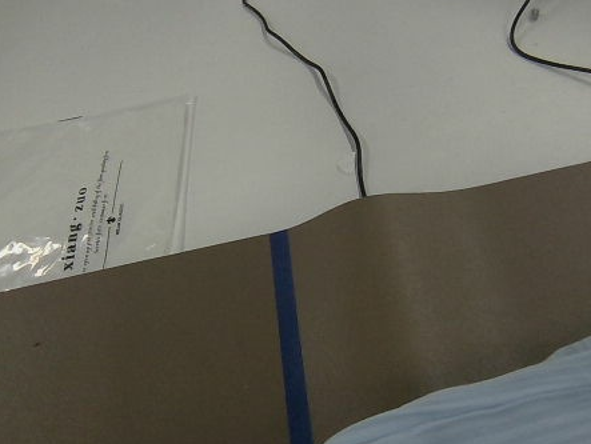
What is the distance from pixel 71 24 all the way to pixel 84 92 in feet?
0.438

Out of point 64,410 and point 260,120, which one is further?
point 260,120

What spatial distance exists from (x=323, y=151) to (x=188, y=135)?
0.417 ft

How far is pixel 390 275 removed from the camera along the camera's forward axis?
0.975ft

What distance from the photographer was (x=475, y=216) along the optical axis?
1.010ft

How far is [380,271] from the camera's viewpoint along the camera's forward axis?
0.300 metres

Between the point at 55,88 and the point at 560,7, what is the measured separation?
0.486 m

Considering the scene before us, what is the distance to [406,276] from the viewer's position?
0.968 ft

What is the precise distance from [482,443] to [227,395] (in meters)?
0.112

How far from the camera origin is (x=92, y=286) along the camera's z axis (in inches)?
13.19

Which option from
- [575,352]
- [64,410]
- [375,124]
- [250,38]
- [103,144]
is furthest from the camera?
[250,38]

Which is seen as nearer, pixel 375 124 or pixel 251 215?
pixel 251 215

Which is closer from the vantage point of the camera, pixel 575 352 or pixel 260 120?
pixel 575 352

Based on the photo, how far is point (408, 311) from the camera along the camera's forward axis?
285 mm

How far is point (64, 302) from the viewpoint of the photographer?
33.3 centimetres

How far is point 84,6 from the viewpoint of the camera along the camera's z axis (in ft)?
2.389

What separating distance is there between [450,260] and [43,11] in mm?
638

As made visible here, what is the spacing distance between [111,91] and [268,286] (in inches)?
15.08

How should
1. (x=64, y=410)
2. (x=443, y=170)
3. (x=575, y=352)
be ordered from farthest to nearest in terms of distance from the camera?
(x=443, y=170)
(x=64, y=410)
(x=575, y=352)

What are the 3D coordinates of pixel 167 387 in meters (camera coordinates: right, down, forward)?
(-0.060, 0.078, 0.289)

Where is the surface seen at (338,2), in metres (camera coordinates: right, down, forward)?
(0.042, -0.217, 0.623)

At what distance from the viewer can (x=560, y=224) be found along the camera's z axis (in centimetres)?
29.5

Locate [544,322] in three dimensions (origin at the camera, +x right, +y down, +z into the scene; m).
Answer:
(0.109, 0.044, 0.269)
